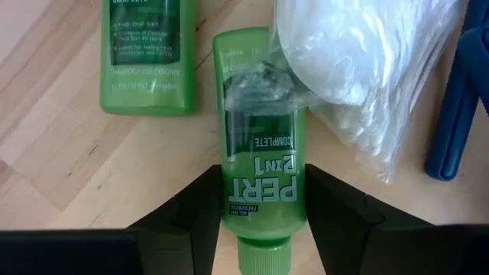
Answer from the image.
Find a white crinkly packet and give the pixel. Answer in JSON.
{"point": [359, 69]}

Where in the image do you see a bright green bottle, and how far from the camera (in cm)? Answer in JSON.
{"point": [260, 165], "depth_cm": 9}

